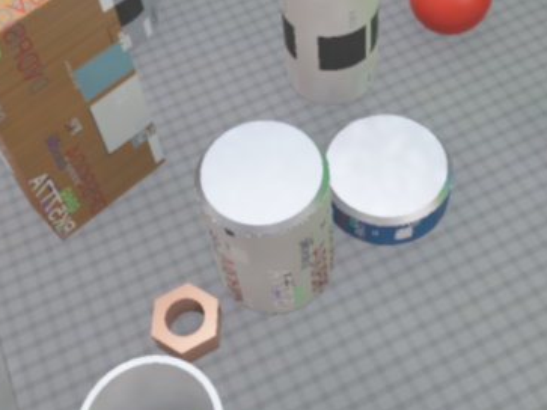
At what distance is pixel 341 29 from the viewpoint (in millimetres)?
533

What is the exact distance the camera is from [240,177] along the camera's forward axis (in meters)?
0.452

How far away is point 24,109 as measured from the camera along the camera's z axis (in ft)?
1.510

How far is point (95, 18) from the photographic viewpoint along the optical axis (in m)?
0.453

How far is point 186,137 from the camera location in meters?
0.603

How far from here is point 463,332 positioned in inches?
20.30

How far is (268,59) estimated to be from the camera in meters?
0.634
